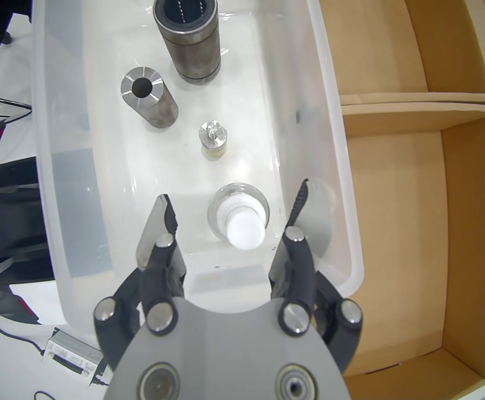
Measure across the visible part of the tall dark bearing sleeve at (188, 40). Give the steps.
True span ≈ 4.8 cm
Opposite edges: (164, 42), (219, 38)
Apparent span = sqrt((219 - 164)^2 + (42 - 38)^2) = 55 px
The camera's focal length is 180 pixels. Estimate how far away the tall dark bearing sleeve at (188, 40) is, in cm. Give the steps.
Distance from the camera = focal length * true span / apparent span = 180 * 4.8 / 55 = 15.7 cm
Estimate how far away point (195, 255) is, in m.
0.208
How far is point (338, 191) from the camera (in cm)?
11.7
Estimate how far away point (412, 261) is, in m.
0.210
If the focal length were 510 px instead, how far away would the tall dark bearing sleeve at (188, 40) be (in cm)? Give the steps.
Distance from the camera = focal length * true span / apparent span = 510 * 4.8 / 55 = 44.5 cm
